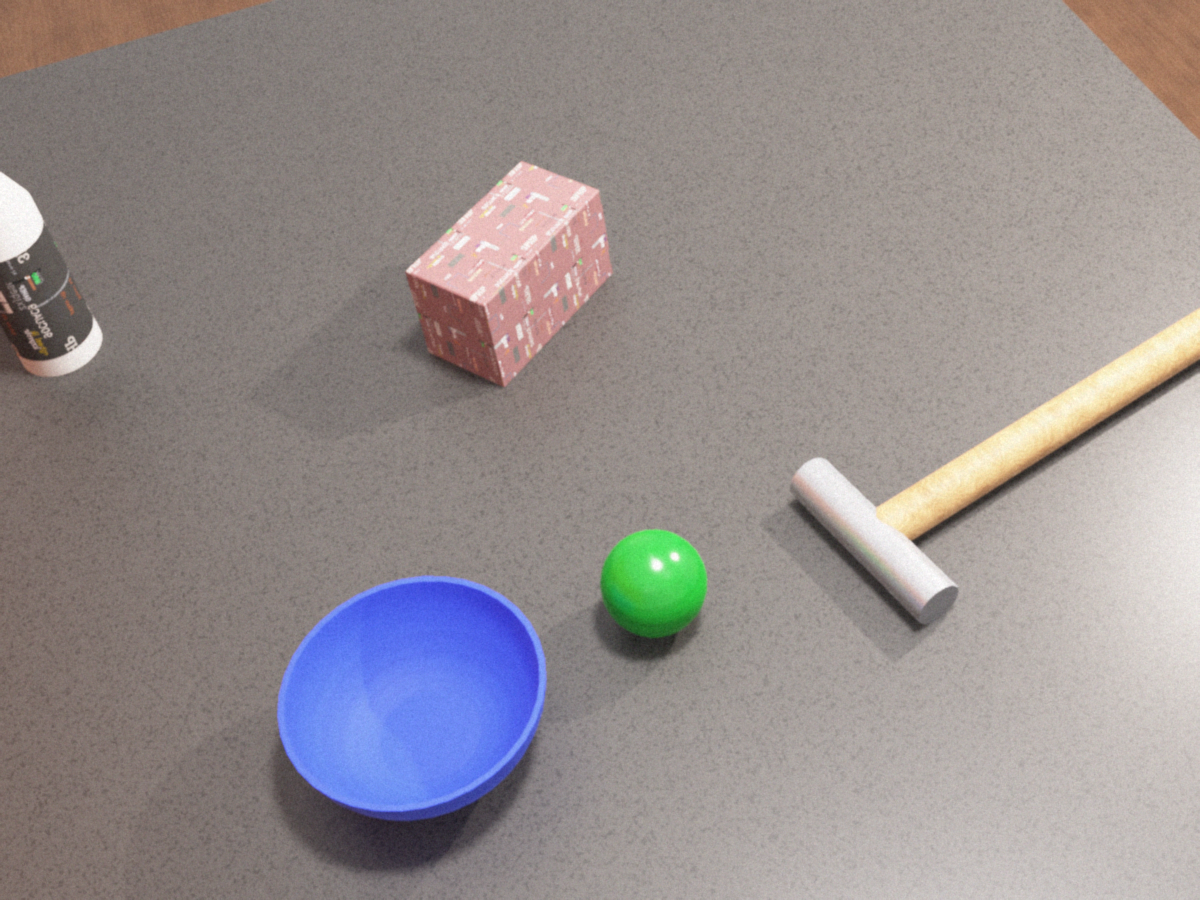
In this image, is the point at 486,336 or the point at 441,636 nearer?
the point at 441,636

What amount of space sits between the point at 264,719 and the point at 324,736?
0.170 ft

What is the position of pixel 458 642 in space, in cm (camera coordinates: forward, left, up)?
(81.7, 7.5, -10.3)

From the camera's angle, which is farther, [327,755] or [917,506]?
[917,506]

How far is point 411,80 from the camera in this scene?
118.2 centimetres

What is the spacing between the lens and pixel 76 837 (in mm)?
788

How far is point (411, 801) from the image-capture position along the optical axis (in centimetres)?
76.8

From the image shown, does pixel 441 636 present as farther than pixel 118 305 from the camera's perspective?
No

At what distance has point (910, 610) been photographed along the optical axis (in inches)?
31.53

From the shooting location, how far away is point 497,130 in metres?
1.128

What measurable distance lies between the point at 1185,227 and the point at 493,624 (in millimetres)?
517

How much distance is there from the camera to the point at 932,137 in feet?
3.488

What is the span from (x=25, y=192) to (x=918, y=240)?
0.565 meters

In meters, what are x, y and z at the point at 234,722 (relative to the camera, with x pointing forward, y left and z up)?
(0.821, 0.196, -0.146)

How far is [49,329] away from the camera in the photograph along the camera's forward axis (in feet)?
3.236

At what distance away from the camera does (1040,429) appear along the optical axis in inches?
33.56

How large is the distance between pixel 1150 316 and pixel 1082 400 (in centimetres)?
10.7
